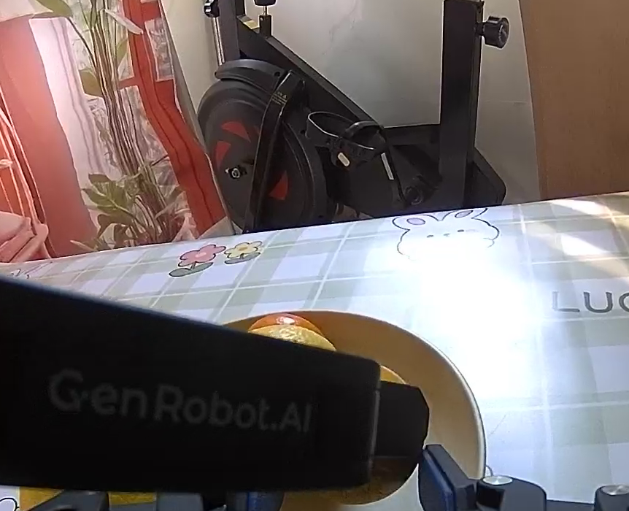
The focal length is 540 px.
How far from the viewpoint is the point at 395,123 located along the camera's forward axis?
1.319 meters

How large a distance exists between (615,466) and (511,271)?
0.149 metres

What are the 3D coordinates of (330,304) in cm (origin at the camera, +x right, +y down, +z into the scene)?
(1.0, 2.8, 32.0)

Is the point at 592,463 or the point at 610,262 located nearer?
the point at 592,463

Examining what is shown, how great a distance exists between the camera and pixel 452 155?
0.946 m

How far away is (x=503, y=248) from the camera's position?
327 mm

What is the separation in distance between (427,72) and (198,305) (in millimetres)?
1033

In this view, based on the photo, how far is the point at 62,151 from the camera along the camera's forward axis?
2.830 ft

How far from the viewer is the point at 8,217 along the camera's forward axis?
74.8cm

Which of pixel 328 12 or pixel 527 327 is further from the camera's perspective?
pixel 328 12

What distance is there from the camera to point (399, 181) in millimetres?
1018

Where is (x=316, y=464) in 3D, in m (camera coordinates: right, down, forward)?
(0.000, 0.030, 0.075)

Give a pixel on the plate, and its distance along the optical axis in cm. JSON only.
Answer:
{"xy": [458, 404], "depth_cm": 18.5}

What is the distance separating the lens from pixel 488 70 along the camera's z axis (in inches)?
42.87

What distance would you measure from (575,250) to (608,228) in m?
0.038

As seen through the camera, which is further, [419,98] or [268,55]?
[419,98]

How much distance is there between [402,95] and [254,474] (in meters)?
1.303

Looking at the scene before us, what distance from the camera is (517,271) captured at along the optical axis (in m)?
0.300
